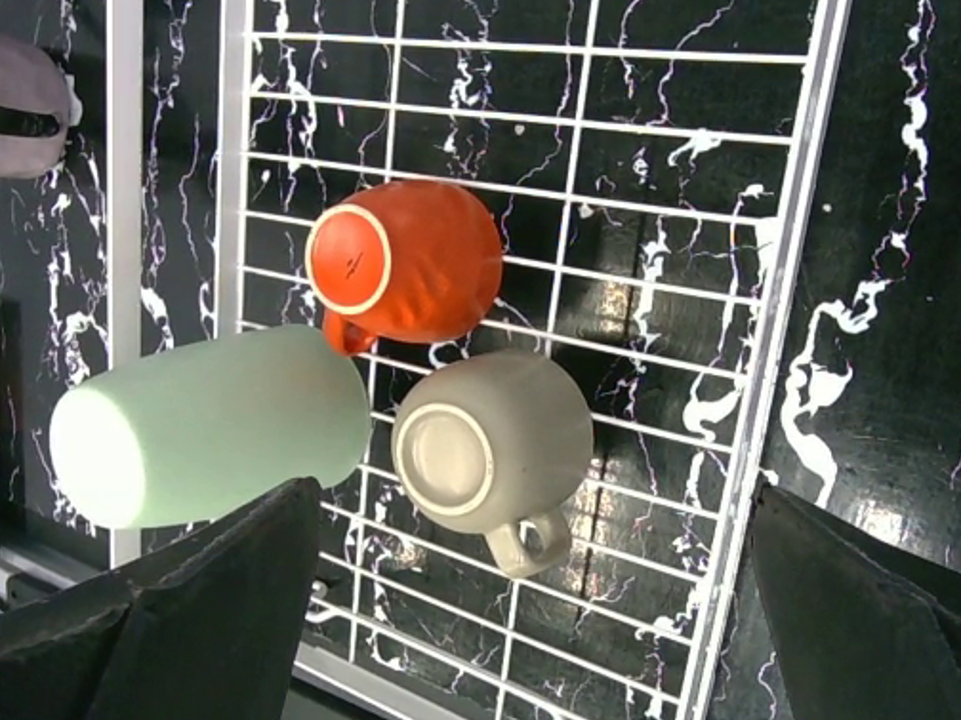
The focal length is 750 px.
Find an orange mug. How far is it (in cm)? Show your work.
Location: (408, 260)
Endpoints: (308, 274), (501, 252)
Size in the image = √((501 − 308)² + (274 − 252)²) = 194 px
Actual size ≈ 7.2 cm
Distance = focal length × actual size / size in the image = 750 × 7.2 / 194 = 27.8 cm
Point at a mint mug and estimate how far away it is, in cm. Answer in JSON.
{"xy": [208, 427], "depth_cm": 26.9}
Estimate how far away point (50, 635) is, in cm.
7.6
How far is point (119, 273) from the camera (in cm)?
30.7
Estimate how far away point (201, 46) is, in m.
0.406
